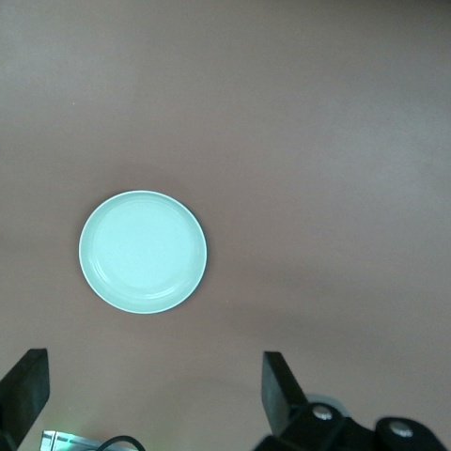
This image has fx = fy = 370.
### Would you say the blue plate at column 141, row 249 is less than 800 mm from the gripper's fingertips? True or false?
true

